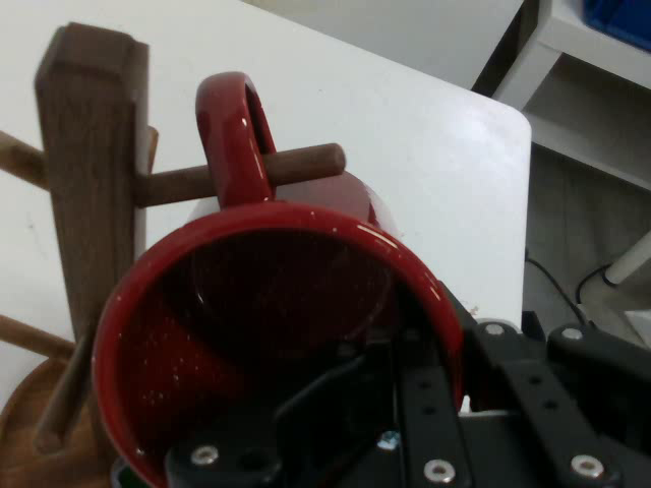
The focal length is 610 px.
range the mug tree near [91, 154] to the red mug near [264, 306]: 8.8 centimetres
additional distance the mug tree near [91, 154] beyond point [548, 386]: 3.3 centimetres
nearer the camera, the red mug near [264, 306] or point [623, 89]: the red mug near [264, 306]
